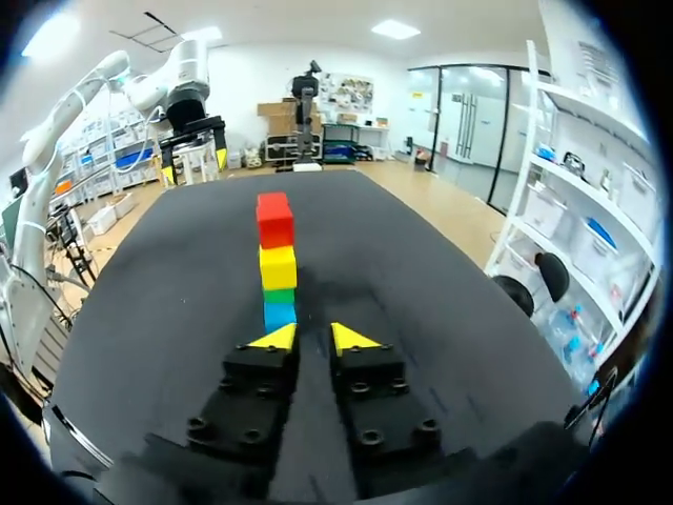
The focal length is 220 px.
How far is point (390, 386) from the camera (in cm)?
6.2
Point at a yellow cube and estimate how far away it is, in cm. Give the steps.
Position in the image: (277, 262)
Edges: (277, 249), (278, 289)
Size in pixels = √((278 − 277)² + (289 − 249)²) = 40 px
Physical size ≈ 3.6 cm
Distance from the camera = focal length × physical size ÷ size in pixels = 220 × 3.6 ÷ 40 = 19.8 cm
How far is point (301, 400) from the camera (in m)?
0.158
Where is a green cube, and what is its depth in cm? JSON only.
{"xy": [277, 295], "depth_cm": 20.9}
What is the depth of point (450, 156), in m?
3.378
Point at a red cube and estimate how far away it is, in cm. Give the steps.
Position in the image: (274, 218)
Edges: (257, 226), (293, 221)
Size in pixels = √((293 − 257)² + (226 − 221)²) = 36 px
Physical size ≈ 3.0 cm
Distance from the camera = focal length × physical size ÷ size in pixels = 220 × 3.0 ÷ 36 = 18.3 cm
